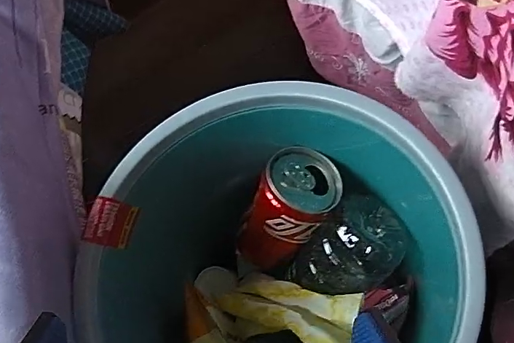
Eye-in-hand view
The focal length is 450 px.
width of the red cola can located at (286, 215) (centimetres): 4.9
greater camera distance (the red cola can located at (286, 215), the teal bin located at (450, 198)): red cola can
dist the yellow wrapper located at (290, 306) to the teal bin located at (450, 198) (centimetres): 14.3
